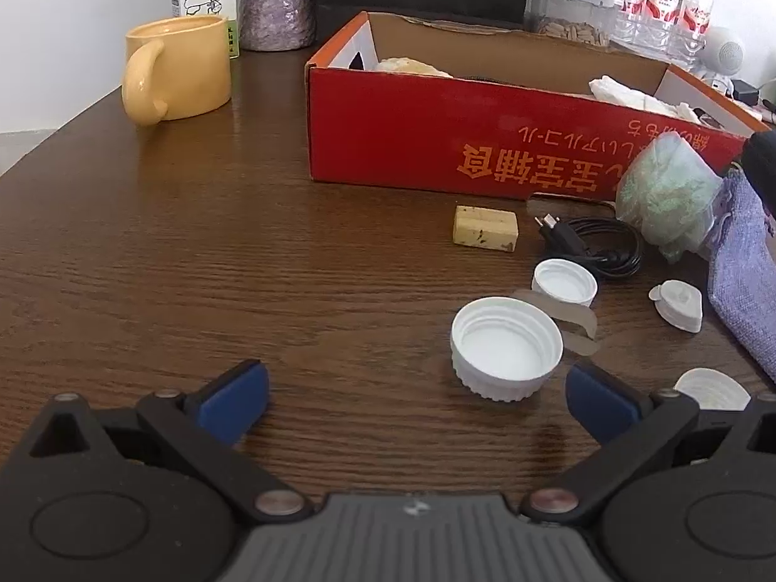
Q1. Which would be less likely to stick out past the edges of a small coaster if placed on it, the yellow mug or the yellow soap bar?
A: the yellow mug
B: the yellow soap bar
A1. B: the yellow soap bar

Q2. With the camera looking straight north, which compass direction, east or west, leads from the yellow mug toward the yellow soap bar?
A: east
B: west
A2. A: east

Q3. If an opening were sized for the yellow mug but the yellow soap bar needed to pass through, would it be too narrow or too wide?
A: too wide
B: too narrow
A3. A: too wide

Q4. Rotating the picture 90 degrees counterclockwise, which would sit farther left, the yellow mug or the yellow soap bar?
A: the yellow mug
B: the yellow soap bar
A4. A: the yellow mug

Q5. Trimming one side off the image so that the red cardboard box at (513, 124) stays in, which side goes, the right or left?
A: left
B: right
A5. A: left

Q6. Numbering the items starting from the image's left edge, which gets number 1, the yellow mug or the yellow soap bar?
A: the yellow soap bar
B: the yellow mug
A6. B: the yellow mug

